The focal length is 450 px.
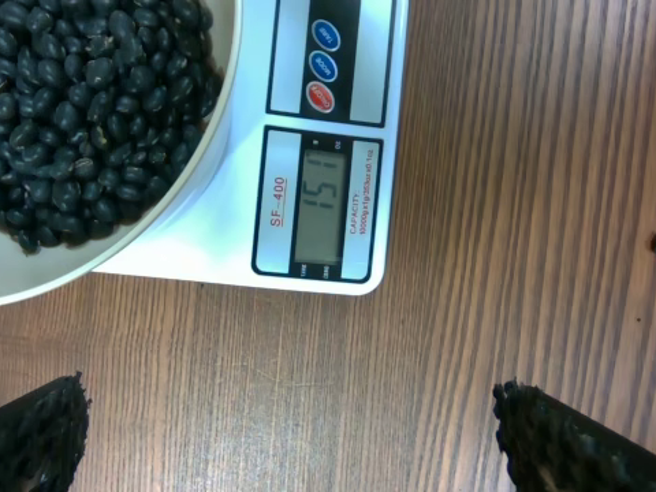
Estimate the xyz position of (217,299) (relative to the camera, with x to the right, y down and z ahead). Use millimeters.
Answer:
(-55, 27, 220)

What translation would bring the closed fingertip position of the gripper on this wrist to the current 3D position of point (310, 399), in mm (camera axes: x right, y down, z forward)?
(-3, 43, 127)

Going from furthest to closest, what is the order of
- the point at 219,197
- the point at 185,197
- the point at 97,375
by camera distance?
the point at 97,375 > the point at 219,197 > the point at 185,197

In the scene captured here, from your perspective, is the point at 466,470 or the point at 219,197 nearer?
the point at 219,197

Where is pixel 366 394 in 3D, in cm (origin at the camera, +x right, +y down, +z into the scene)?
(1.9, 7.4, 22.3)

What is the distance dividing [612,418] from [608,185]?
0.383ft

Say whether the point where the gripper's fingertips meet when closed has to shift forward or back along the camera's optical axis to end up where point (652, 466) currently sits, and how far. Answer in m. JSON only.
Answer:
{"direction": "back", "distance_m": 0.030}

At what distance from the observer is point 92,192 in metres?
0.16

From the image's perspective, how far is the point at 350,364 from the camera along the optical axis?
22.2 cm

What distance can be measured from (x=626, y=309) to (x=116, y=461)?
10.55 inches

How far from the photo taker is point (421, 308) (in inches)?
8.78

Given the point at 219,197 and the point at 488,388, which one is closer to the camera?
the point at 219,197

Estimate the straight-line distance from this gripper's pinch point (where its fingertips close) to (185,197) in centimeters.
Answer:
8.7

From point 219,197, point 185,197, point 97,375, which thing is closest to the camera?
point 185,197

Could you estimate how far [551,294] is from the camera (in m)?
0.23

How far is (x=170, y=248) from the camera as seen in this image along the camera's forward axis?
0.647 ft

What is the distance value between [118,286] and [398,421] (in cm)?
15.6

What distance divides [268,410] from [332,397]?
33 mm

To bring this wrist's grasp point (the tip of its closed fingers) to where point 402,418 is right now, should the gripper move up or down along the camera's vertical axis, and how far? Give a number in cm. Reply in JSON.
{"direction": "down", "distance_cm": 5.3}

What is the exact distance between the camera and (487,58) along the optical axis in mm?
222

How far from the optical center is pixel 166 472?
0.722 feet

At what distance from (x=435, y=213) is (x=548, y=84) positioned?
0.09m

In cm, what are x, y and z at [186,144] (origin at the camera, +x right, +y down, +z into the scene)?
(-5.8, -4.1, 17.7)

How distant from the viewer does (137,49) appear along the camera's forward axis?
0.518 ft

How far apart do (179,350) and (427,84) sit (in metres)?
0.18

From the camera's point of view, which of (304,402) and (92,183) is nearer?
(92,183)

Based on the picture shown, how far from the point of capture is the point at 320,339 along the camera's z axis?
222 millimetres
